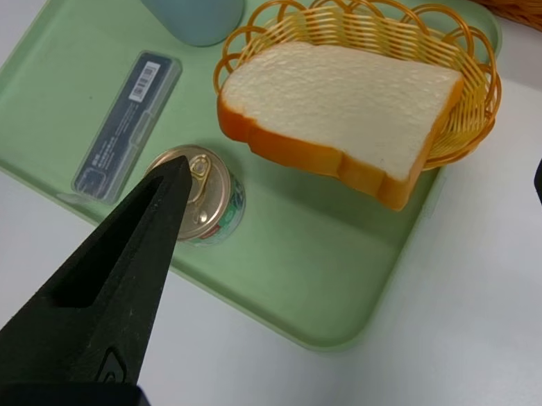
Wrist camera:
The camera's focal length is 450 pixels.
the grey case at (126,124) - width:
3.7 cm
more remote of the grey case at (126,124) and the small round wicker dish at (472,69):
the grey case
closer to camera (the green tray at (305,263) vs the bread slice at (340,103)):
the bread slice
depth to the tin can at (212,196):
29.4 cm
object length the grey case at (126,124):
12.7 cm
